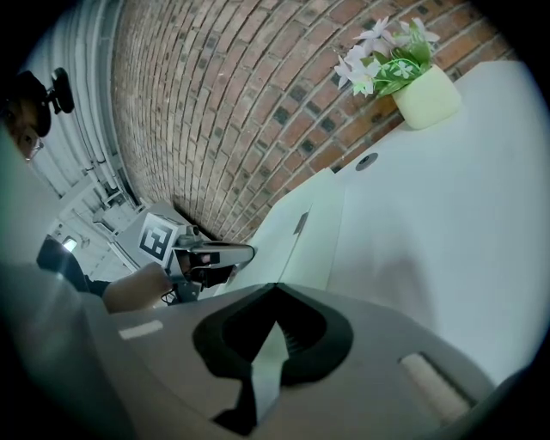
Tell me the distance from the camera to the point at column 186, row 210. 96.8 centimetres
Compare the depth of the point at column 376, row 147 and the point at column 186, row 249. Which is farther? the point at column 376, row 147
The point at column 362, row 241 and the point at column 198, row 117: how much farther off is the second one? 25.4 centimetres
